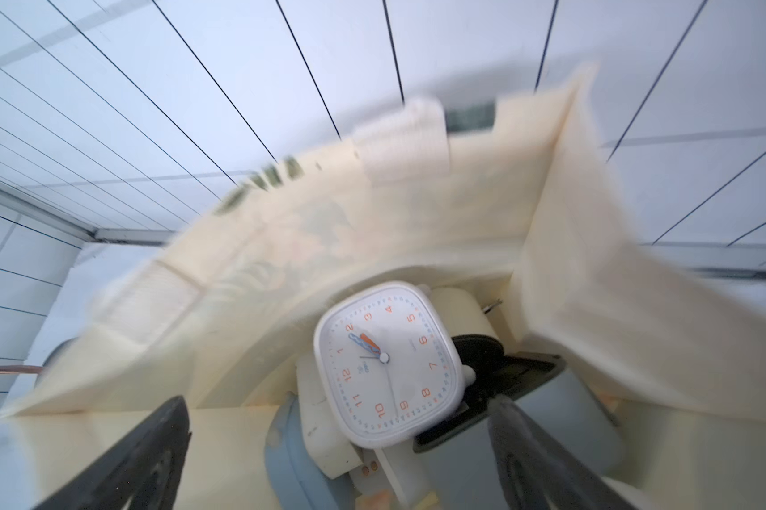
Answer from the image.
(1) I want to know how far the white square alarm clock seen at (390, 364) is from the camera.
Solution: 7 inches
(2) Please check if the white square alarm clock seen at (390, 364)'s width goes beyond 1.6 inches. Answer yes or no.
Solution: Yes
